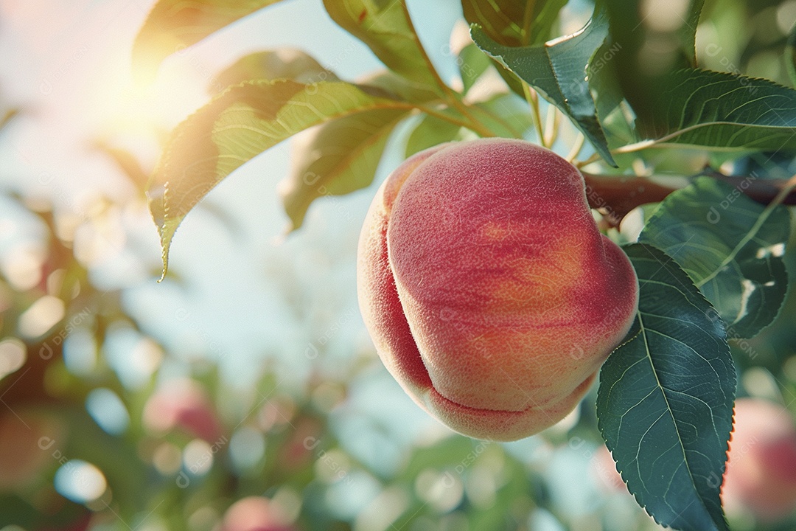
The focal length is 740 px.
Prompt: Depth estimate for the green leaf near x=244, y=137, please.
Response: 208 millimeters

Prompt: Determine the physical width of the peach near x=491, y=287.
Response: 66 millimeters

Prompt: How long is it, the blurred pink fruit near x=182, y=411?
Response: 60 millimeters

